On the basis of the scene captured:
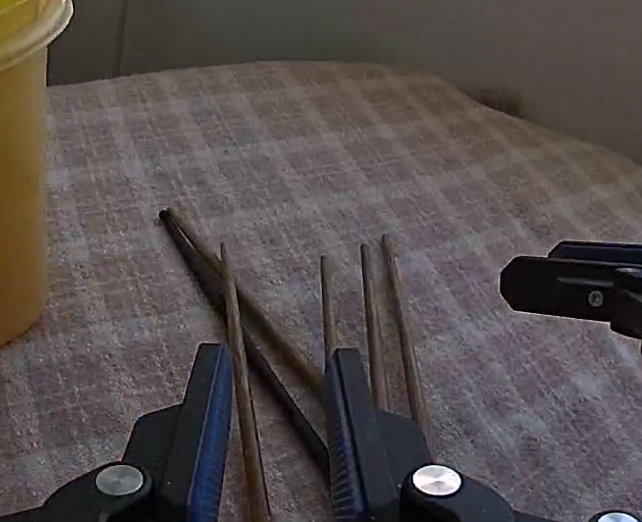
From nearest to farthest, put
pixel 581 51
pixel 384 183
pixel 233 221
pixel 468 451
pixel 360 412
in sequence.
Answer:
pixel 360 412 < pixel 468 451 < pixel 233 221 < pixel 384 183 < pixel 581 51

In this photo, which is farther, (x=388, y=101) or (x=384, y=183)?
(x=388, y=101)

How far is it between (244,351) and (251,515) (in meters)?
0.070

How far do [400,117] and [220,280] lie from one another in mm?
189

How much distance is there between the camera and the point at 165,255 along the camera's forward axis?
26.6cm

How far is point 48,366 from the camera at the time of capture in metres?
0.215

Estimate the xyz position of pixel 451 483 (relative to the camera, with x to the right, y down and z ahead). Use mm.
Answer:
(18, 31, 80)

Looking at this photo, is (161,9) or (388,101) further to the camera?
(161,9)

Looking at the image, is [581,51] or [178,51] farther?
[178,51]

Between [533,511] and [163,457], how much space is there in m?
0.191

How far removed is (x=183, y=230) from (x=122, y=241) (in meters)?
0.029

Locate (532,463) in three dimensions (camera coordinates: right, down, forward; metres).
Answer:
(0.092, 0.088, 0.240)

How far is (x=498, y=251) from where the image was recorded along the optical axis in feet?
1.063

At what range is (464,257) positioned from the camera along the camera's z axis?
0.315 metres

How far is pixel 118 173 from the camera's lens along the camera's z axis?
29.2 centimetres

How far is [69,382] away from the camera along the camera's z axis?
212mm

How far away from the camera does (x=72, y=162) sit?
28.8cm

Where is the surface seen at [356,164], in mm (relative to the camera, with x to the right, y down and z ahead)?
(21, -55, 344)

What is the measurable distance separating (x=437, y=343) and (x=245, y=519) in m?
0.120

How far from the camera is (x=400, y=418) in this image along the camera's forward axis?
0.100 meters

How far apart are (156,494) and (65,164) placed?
24.8cm

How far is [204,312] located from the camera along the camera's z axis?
0.252m

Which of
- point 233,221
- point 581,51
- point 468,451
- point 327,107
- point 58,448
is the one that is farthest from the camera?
point 581,51
